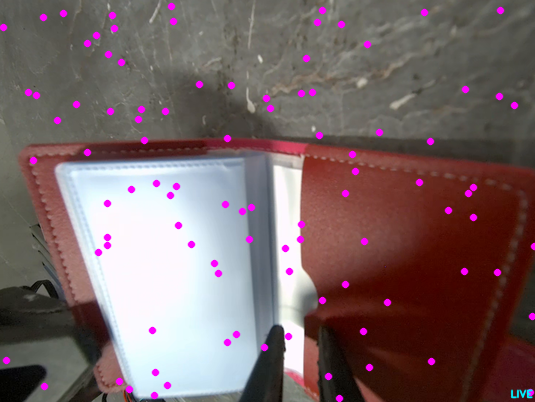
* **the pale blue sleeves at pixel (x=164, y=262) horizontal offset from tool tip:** Left 5 cm.
